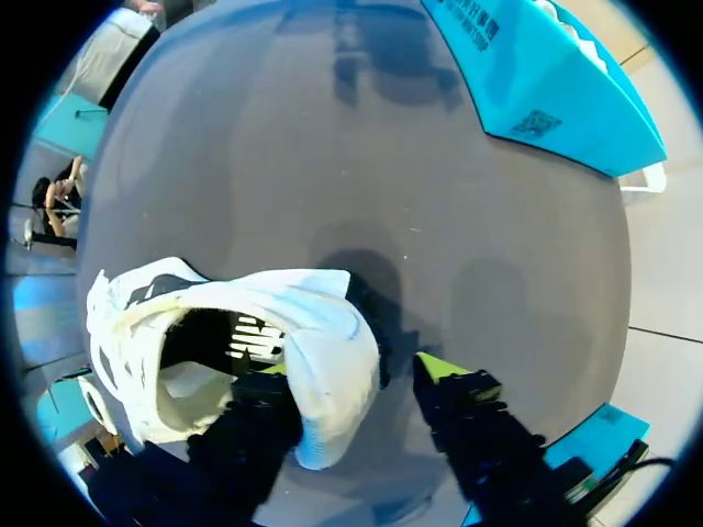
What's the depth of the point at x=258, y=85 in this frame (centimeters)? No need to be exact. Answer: 17 centimeters.
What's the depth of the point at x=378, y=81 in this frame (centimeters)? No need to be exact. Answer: 17 centimeters.
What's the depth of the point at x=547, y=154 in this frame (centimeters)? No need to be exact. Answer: 18 centimeters.
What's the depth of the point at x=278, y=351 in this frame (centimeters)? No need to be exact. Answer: 13 centimeters.
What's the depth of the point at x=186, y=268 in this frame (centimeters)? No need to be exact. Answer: 15 centimeters.
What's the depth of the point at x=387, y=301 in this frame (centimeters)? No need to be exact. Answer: 17 centimeters.
